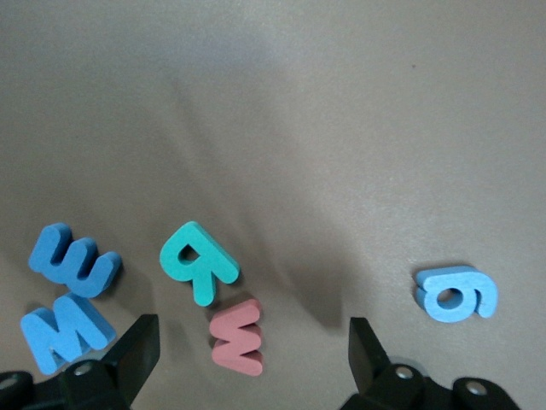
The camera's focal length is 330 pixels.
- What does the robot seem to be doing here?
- Picking up or sorting toy letters
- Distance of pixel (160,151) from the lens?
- approximately 0.150 meters
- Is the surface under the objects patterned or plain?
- Plain, with no bold pattern
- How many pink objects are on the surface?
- There is one pink object.
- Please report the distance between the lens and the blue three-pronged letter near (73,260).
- approximately 0.152 meters
